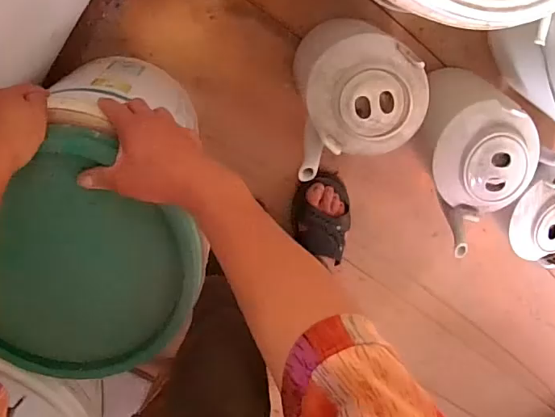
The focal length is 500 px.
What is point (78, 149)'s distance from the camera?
0.410 metres

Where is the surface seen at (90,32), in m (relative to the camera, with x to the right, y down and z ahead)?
(-0.283, -0.281, 0.703)

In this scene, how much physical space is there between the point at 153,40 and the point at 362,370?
62.0 cm

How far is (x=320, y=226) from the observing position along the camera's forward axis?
0.856m

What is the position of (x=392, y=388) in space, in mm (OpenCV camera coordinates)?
(67, 99, 260)

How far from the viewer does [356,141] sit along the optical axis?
0.644m

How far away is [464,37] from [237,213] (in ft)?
2.017

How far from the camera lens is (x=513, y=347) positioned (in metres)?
1.127

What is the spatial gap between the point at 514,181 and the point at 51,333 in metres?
0.633

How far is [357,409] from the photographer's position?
25.3 cm

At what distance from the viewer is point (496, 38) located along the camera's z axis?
72.6 cm

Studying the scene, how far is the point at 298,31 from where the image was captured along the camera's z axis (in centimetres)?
74.7

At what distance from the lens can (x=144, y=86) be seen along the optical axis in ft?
2.034

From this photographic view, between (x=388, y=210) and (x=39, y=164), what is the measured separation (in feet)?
2.091

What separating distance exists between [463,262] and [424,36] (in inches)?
18.50

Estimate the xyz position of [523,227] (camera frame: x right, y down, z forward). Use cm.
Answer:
(39.9, 2.5, 73.1)

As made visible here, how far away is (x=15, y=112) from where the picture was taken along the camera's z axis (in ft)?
1.227
